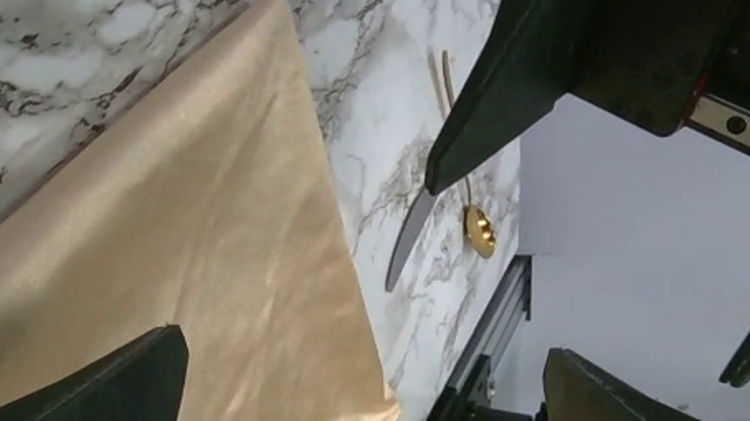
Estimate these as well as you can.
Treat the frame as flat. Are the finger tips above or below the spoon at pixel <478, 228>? below
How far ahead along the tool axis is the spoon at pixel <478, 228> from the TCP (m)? 0.311 m
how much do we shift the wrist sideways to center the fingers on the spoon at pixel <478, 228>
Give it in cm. right 8.3 cm
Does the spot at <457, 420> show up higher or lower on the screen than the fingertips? lower
